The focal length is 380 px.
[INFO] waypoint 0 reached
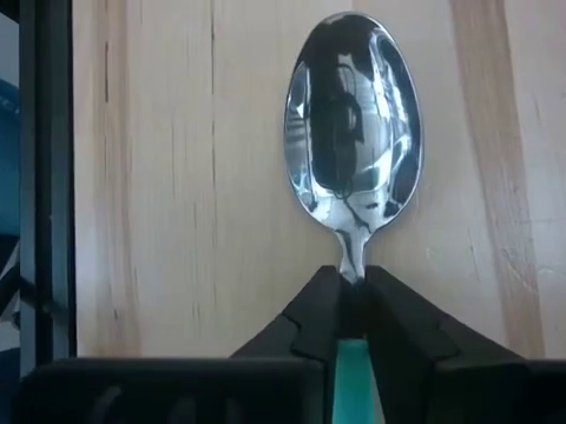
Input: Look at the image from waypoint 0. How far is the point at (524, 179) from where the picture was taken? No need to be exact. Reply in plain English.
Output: Around 89 mm.
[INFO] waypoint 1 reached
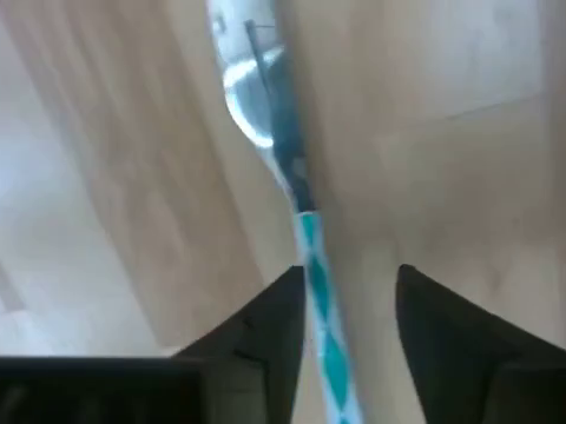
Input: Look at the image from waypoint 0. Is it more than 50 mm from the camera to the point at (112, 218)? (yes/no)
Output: Yes
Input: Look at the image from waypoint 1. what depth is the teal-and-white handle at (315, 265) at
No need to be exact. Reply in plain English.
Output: 118 mm or so.
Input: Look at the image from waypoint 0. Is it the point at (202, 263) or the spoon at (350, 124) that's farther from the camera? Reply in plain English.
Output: Probably the point at (202, 263).
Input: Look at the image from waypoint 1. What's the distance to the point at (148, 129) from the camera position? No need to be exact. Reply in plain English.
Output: It's 114 mm away.
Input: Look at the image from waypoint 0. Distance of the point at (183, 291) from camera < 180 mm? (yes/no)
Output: Yes
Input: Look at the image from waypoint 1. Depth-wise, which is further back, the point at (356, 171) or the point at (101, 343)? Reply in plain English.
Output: The point at (101, 343) sits farther back.
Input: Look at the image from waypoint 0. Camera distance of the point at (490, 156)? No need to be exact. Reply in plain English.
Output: 92 mm, roughly.
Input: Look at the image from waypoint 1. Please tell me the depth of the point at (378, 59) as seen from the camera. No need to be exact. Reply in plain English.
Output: Its depth is about 96 mm.
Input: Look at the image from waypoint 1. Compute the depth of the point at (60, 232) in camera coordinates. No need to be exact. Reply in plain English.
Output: I'd estimate 133 mm.
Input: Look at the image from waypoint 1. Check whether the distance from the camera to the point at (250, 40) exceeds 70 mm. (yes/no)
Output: Yes
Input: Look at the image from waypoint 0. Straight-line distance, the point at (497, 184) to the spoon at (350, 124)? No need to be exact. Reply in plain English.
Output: It comes to 40 mm.
